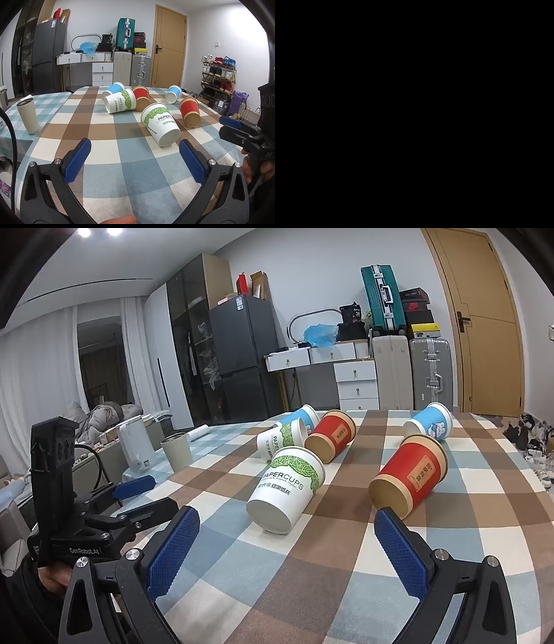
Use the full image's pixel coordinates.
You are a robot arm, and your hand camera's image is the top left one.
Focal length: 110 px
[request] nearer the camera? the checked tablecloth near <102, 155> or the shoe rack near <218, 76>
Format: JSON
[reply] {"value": "checked tablecloth"}
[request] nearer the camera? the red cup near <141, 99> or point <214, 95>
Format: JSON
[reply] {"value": "red cup near <141, 99>"}
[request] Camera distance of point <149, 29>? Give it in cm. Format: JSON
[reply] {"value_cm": 200.8}
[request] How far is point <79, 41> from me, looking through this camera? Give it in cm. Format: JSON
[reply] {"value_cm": 165.6}
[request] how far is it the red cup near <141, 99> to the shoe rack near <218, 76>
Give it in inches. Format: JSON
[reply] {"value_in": 73.8}
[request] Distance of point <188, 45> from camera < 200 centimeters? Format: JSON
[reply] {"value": false}
